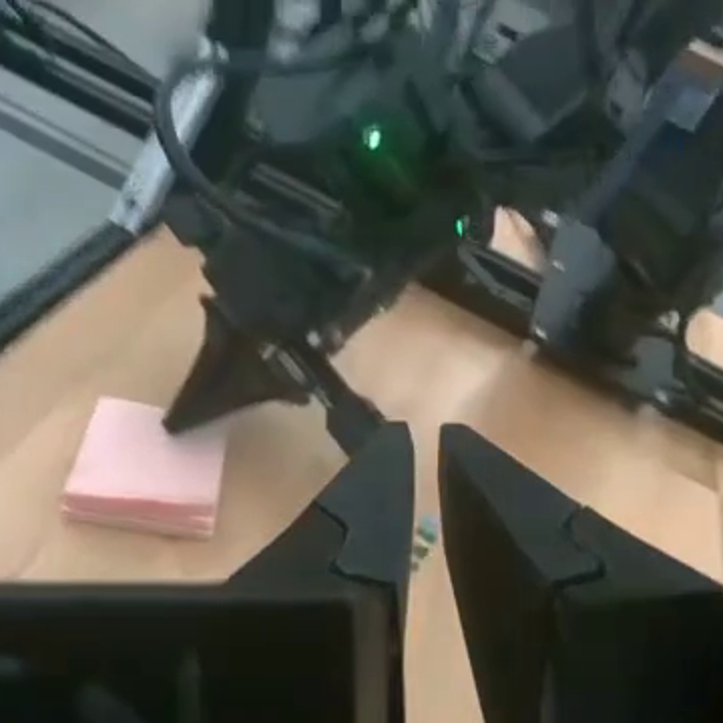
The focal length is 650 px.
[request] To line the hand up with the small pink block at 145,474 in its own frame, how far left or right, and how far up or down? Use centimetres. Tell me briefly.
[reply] Move 12 centimetres to the left and 12 centimetres down.
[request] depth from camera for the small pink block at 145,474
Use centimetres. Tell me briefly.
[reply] The depth is 34 centimetres.
